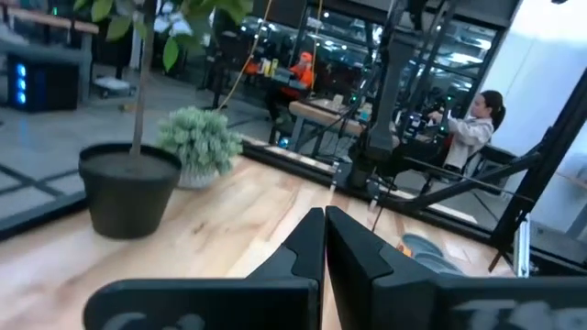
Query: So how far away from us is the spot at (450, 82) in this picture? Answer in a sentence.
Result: It's 3.765 metres away.
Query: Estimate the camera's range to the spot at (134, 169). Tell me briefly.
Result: 0.390 metres from the camera.
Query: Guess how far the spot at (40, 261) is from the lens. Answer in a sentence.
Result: I'd say 0.318 metres.
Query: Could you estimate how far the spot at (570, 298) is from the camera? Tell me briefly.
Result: Around 0.035 metres.
